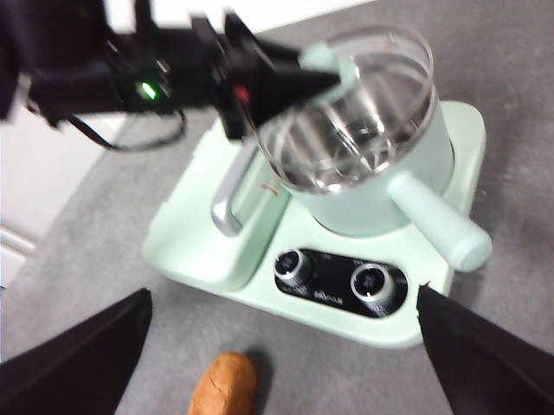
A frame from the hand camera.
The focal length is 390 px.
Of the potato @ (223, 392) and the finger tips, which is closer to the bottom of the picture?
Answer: the potato @ (223, 392)
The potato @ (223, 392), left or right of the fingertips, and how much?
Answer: 2.2 inches left
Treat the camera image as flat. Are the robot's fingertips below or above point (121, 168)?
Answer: below
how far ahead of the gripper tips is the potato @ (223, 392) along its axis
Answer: 6.9 inches
